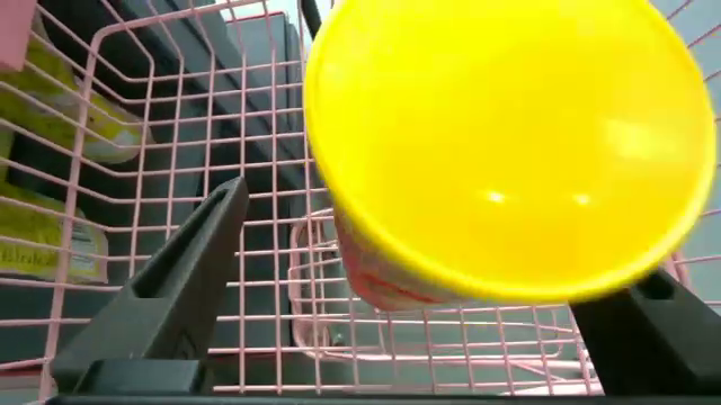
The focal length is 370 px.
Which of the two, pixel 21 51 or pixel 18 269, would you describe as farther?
pixel 18 269

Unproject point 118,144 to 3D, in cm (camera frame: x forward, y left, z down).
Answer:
(37.5, 24.8, -6.1)

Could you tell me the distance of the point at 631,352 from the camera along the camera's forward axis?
0.074 meters

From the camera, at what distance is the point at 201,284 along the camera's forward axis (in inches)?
3.38

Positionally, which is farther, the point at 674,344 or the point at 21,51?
the point at 21,51

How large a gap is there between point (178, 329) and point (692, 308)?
102mm

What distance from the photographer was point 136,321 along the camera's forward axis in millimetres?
69

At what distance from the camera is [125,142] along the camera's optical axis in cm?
38.1

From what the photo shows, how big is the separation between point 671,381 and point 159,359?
0.091 metres

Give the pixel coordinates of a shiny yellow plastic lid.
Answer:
(508, 146)

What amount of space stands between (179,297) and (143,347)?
1.3cm

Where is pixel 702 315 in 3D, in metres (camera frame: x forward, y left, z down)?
(0.070, -0.065, 0.021)

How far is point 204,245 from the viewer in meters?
0.089

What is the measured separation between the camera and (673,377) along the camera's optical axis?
0.209ft

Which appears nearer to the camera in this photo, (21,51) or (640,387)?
(640,387)

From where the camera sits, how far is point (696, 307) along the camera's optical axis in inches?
2.84

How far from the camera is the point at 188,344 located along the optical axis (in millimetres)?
79
